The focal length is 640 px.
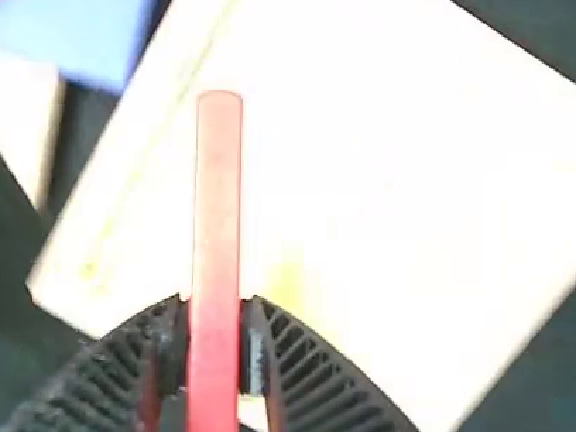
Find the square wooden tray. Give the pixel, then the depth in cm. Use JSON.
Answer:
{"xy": [400, 182], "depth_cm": 17.2}

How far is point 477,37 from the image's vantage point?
0.16 meters

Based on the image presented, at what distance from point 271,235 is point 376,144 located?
0.120ft

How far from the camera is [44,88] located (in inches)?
6.31

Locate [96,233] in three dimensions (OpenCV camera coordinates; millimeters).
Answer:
(-53, 5, 175)

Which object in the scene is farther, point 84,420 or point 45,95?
point 45,95

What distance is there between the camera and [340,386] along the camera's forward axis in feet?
0.35

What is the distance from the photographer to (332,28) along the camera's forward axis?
16.1 cm

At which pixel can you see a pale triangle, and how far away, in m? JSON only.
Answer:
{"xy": [10, 105], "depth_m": 0.162}

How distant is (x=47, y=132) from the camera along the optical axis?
0.534ft

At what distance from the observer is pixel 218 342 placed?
0.390ft

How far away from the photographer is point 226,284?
0.390 ft

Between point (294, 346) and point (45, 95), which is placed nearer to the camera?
point (294, 346)

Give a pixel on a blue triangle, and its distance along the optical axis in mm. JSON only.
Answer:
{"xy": [76, 7], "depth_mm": 154}

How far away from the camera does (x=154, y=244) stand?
175mm

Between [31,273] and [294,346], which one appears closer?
[294,346]

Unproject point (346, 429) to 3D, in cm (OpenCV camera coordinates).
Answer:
(0.9, 3.2, 9.5)

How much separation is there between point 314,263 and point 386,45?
6.0 cm

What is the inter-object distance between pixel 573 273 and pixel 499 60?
5.9 cm

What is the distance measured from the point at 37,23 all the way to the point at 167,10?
0.03 meters
